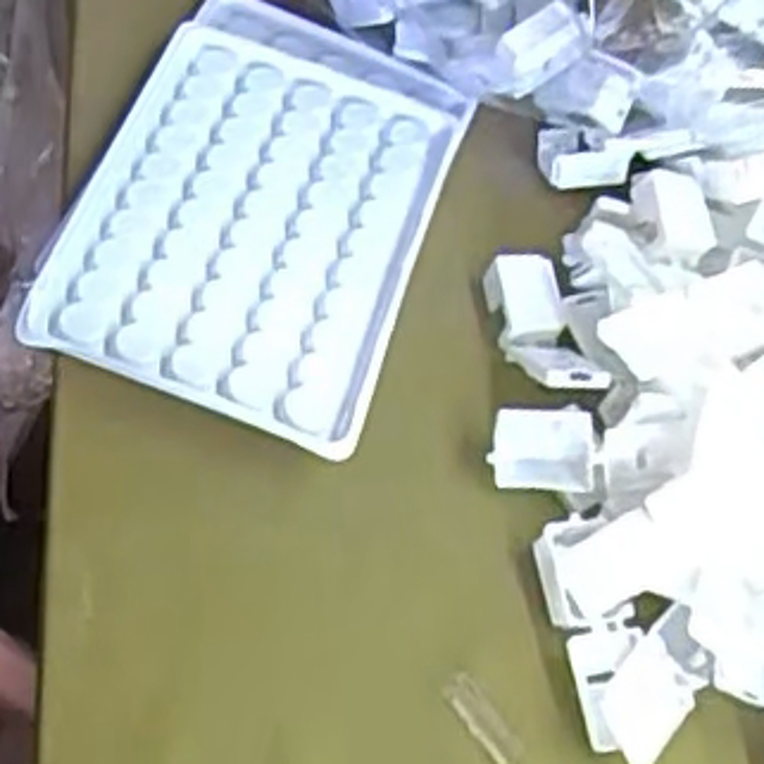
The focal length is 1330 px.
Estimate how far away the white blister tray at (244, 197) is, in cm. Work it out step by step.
Edge pixels: (321, 25), (179, 400)
Real size ≈ 11.6 cm
Size in pixels = √((321 - 179)² + (400 - 25)²) = 401 px
Distance = focal length × real size / size in pixels = 1330 × 11.6 / 401 = 38.5 cm
